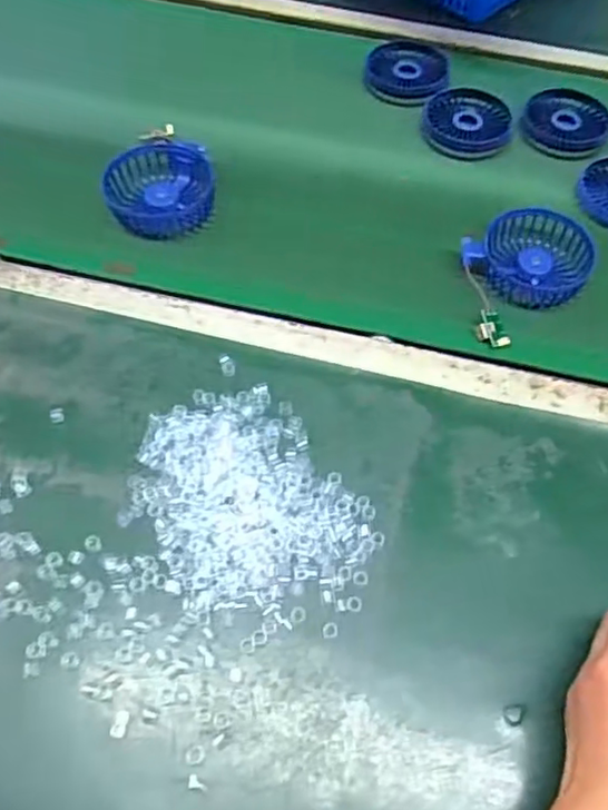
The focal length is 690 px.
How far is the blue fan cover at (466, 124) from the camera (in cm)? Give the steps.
Opposite edges: (421, 125), (511, 124)
Physical size ~ 9.0 cm
Size in the image = sqrt((511 - 421)**2 + (125 - 124)**2) = 90 px
Depth = focal length * physical size / size in the image = 690 * 9.0 / 90 = 69.0 cm
